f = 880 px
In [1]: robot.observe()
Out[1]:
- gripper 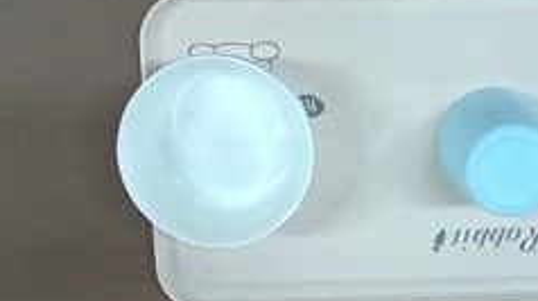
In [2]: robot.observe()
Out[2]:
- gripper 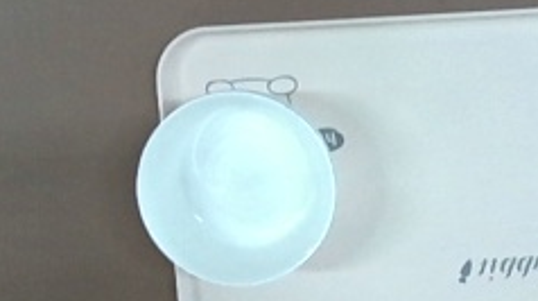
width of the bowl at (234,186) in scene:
4.7 in
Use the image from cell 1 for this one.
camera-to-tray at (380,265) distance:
23.9 in
